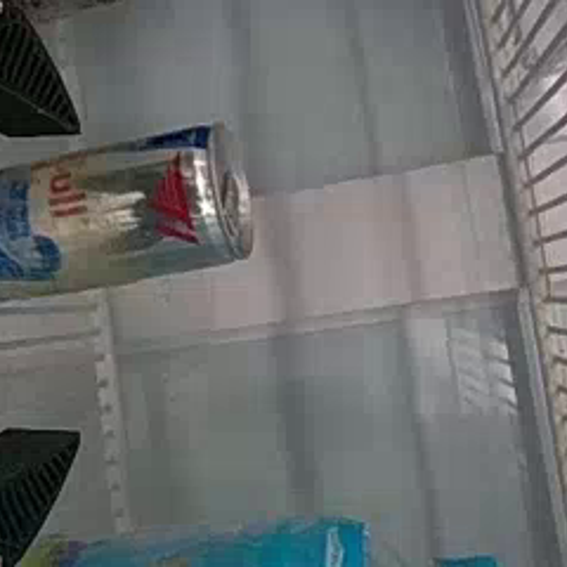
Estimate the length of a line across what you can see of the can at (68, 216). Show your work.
Physical size ≈ 4.8 cm
Edges: (56, 159), (84, 288)
Apparent size = √((84 − 56)² + (288 − 159)²) = 132 px
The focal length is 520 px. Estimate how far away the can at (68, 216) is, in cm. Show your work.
Depth = focal length × physical size ÷ apparent size = 520 × 4.8 ÷ 132 = 18.9 cm
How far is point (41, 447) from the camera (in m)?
0.156
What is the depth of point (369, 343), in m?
0.339
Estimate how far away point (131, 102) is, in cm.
37.2
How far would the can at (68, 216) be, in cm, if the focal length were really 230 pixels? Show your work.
Depth = focal length × physical size ÷ apparent size = 230 × 4.8 ÷ 132 = 8.4 cm
